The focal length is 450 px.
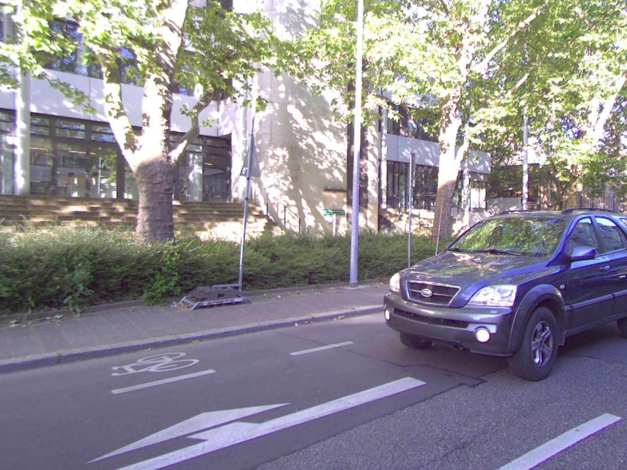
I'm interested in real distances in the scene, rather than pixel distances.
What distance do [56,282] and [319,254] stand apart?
548 cm

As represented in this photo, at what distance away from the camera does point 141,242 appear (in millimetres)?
8677

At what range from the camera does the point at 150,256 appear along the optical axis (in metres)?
8.22

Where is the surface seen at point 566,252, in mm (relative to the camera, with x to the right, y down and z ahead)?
(2772, 183, 4810)

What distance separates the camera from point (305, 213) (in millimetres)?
19626

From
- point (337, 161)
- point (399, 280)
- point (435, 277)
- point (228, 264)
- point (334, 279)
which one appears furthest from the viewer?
point (337, 161)

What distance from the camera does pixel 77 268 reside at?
7245mm

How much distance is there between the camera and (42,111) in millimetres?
18194

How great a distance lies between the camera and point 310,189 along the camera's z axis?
780 inches

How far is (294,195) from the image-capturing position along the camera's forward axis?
1936 centimetres

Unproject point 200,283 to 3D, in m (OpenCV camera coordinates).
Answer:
(-2.10, 0.87, 8.66)

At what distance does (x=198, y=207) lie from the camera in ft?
56.6

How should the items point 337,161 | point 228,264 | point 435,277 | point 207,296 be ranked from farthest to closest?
point 337,161
point 228,264
point 207,296
point 435,277

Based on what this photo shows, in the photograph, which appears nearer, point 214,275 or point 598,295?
point 598,295

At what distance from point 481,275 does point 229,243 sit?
22.0ft

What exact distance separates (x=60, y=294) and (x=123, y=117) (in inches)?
135

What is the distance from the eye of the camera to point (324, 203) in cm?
2027

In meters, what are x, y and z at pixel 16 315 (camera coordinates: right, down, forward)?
(-4.30, 1.11, 6.93)

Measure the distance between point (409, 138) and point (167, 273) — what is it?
2498cm

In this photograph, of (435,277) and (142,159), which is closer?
(435,277)

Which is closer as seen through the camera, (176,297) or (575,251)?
(575,251)

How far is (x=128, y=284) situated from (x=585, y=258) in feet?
22.8

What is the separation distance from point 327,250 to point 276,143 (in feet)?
30.4
